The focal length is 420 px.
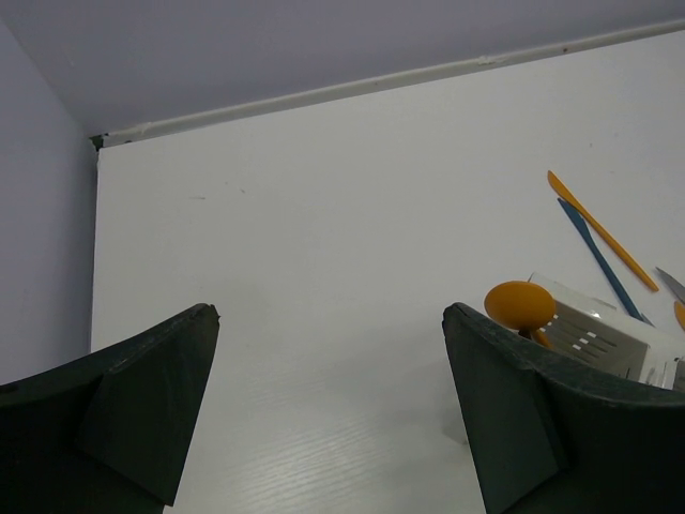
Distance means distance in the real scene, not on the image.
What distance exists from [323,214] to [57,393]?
17.53 inches

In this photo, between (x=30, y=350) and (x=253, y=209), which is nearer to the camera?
(x=30, y=350)

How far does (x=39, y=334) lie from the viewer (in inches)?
16.01

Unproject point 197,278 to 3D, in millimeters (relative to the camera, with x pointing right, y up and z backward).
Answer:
(-165, -18, -465)

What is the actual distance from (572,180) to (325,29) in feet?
1.290

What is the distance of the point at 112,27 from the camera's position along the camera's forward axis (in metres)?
0.514

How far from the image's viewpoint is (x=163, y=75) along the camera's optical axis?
58.1cm

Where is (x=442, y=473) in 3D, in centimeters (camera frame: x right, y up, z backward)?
(8.3, -18.0, -35.4)

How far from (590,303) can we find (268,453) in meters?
0.288

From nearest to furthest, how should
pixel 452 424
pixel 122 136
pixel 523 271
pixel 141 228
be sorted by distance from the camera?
pixel 452 424 < pixel 523 271 < pixel 141 228 < pixel 122 136

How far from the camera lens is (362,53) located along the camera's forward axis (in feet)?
2.085

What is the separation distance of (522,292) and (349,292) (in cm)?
22.4

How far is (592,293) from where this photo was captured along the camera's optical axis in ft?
1.442

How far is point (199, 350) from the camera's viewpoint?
0.427 ft

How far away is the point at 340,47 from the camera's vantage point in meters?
0.620

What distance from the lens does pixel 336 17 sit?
0.580m

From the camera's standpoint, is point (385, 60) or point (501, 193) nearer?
point (501, 193)

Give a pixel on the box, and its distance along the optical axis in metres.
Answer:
[599,337], 0.298 metres
